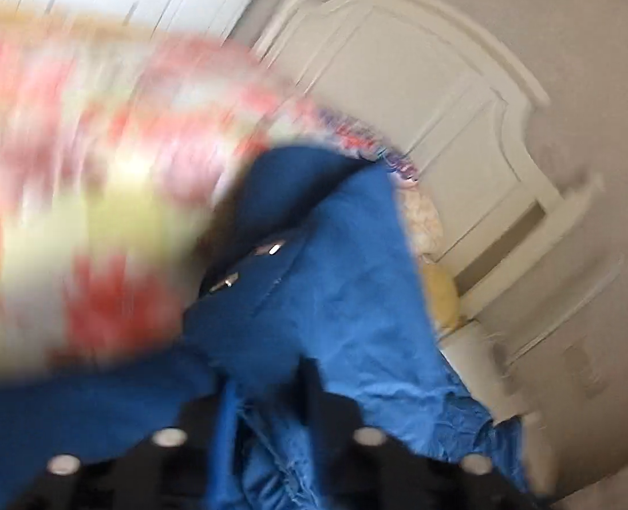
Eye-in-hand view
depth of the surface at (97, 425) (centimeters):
12
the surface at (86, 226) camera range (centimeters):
19
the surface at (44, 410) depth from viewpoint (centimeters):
11
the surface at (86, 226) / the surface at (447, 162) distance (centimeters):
106
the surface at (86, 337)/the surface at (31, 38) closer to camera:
surface at (86, 337)
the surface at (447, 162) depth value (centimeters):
104
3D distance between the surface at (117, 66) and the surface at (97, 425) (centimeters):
33
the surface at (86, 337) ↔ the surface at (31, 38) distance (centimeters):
38
